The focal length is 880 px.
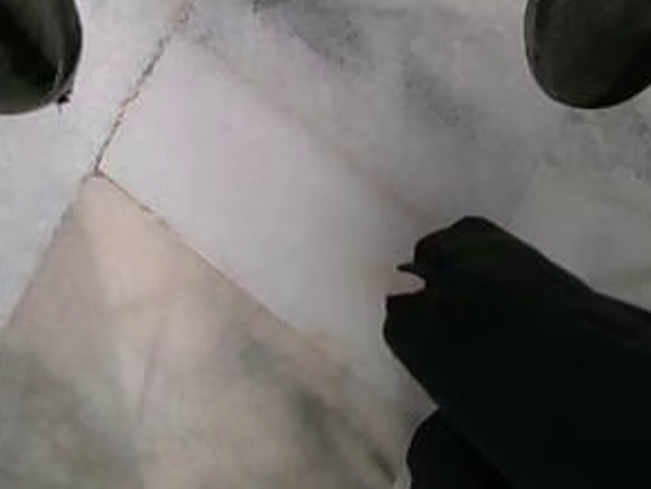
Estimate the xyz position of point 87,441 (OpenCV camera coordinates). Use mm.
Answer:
(-163, 134, 619)

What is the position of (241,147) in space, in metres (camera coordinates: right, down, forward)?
(-0.058, -0.066, 0.605)

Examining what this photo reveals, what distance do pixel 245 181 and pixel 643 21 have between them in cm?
53.4

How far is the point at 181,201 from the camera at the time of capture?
1.982 feet

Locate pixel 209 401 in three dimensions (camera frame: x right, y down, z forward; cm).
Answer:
(-8.0, 10.7, 62.7)

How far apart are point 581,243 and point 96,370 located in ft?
1.145

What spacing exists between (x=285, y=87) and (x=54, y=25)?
0.520 meters

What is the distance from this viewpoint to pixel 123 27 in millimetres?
584

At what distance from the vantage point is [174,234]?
607 mm

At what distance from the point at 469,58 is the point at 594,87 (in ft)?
1.754

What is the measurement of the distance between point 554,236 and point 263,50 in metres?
0.243

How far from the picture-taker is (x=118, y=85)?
1.932ft

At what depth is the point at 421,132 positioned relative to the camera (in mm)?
619

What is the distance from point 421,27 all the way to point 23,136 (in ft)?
0.919

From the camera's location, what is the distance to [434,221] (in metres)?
0.628

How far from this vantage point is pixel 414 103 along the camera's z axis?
2.022ft

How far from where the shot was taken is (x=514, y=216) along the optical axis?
635 mm

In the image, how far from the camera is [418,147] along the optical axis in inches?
24.44
